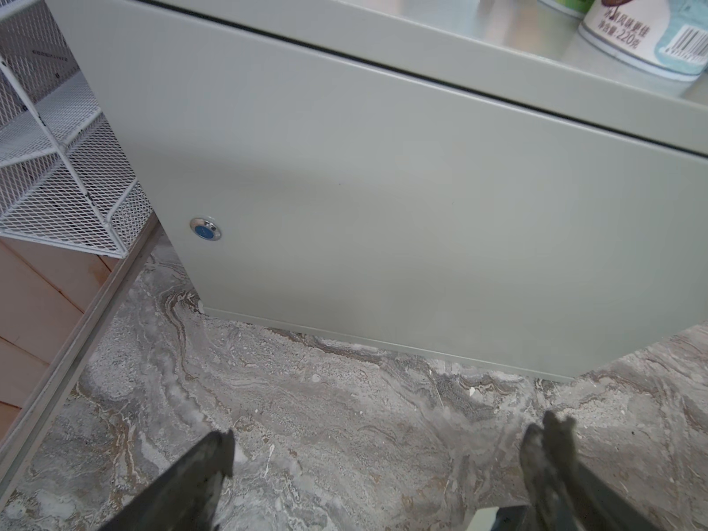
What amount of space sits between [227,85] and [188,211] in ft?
0.40

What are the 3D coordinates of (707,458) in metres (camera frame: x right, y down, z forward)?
(0.515, 0.262, 0.392)

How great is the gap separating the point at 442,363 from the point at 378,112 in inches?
13.61

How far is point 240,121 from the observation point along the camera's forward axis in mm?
195

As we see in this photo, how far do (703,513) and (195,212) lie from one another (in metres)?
0.69

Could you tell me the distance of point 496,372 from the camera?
423 millimetres

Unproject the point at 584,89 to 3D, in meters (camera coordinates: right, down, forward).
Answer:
(0.118, -0.084, 0.147)

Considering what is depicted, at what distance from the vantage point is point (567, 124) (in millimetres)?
162

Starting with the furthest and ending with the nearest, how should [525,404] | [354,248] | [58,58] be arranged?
[525,404]
[58,58]
[354,248]

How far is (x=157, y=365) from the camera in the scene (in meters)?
0.37

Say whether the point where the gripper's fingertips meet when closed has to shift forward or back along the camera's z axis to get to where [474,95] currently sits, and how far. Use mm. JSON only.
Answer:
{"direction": "forward", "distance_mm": 67}

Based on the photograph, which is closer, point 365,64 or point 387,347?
point 365,64

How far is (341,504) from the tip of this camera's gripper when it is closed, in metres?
0.29

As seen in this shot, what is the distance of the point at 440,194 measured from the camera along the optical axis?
0.21 m

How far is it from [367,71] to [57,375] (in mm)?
463

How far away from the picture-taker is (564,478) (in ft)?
0.24

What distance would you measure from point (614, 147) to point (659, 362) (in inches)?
20.89

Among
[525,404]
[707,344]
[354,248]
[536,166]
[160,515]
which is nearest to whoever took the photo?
[160,515]

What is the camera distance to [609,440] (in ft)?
1.27

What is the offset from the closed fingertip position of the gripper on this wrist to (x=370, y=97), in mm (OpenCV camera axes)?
(5, -142, 77)

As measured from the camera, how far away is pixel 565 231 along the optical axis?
0.22 m

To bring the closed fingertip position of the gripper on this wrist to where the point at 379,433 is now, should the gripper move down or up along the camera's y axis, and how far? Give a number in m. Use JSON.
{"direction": "down", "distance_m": 0.141}

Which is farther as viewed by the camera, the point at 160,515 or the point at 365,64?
the point at 365,64

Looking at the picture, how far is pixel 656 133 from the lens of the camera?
0.16 m

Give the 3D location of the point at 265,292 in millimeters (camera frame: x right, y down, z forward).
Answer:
(-102, 30, 352)

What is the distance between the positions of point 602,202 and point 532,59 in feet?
0.36

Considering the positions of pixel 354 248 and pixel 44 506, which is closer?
pixel 354 248
